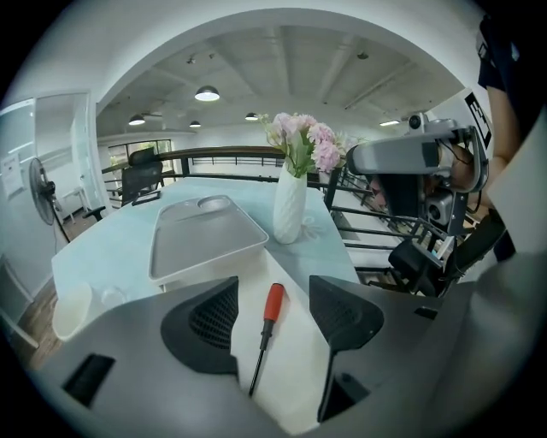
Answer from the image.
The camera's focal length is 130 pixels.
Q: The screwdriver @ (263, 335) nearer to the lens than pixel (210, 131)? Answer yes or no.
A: yes
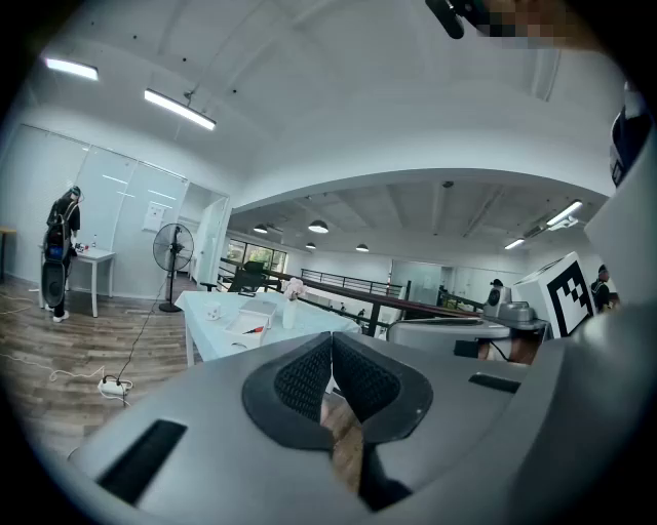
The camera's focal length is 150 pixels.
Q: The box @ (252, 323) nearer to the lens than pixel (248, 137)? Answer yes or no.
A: yes
